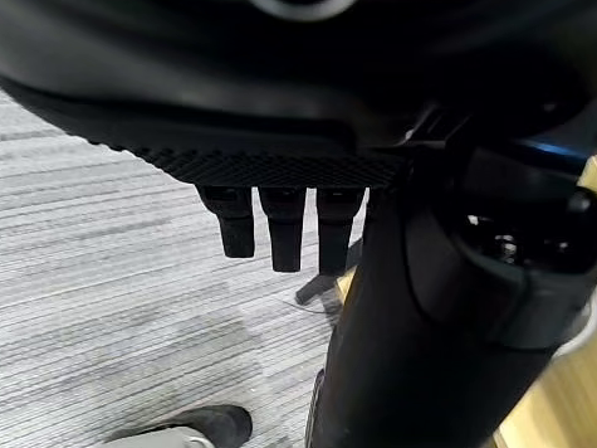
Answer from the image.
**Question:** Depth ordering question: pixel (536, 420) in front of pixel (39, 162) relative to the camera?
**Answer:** Yes

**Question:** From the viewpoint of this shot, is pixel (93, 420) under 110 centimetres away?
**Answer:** Yes

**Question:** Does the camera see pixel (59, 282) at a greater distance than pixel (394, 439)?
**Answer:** Yes

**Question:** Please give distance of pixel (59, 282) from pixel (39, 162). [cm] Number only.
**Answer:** 17.2

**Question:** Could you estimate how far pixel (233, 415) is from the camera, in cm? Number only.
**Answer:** 50.3

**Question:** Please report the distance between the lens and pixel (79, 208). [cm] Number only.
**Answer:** 56.2

